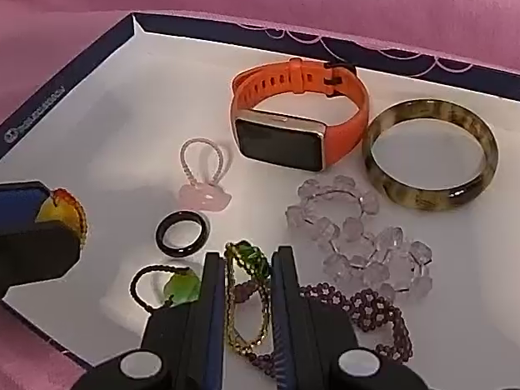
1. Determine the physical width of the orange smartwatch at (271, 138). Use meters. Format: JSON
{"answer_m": 0.066}
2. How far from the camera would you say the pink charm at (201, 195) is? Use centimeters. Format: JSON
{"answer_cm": 22.5}
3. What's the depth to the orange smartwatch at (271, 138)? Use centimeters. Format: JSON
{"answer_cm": 22.3}
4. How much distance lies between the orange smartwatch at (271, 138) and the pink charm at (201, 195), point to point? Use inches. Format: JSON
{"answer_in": 1.6}
